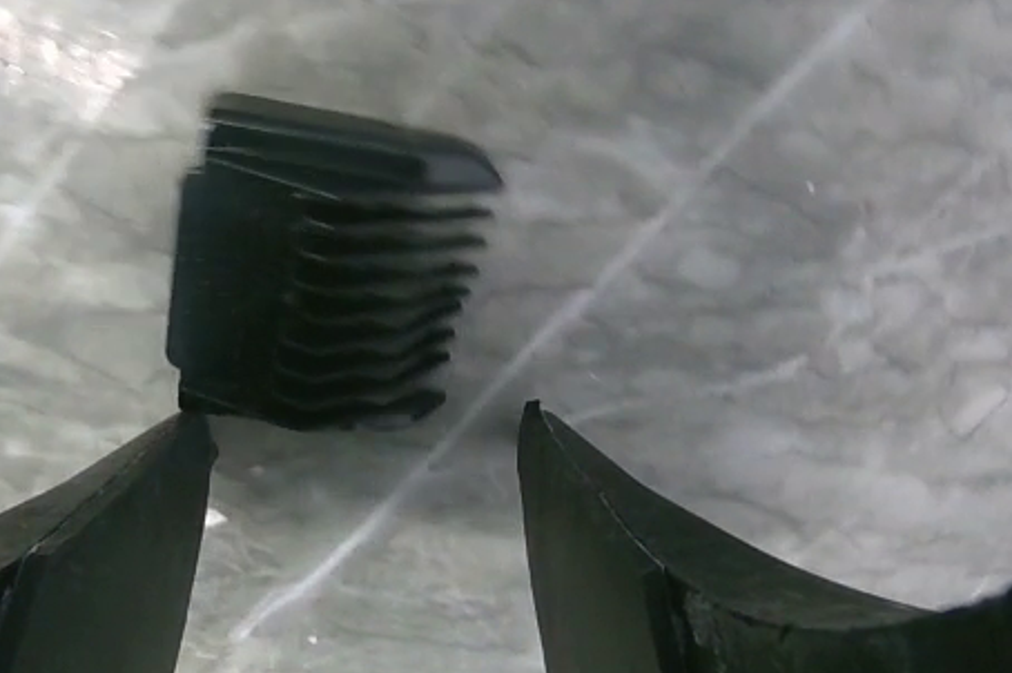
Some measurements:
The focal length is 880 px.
(1) Which way does the black comb attachment travel if it's shoved outward, away from the photo's middle, right or left?
Solution: left
(2) Using clock directions with 12 straight ahead, is the black comb attachment nearer 3 o'clock or 9 o'clock for someone in front of the camera facing it?
Solution: 3 o'clock
